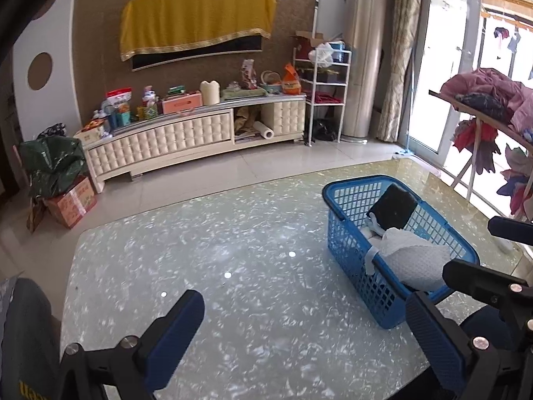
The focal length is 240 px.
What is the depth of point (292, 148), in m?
1.825
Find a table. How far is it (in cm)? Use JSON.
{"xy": [241, 272], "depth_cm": 41.9}
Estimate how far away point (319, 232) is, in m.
0.514
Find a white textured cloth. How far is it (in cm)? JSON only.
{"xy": [412, 262], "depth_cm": 31.3}
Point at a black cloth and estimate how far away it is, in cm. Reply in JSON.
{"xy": [395, 206], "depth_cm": 43.4}
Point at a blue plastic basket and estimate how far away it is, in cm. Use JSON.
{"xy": [340, 194], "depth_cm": 43.2}
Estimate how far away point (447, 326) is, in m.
0.072
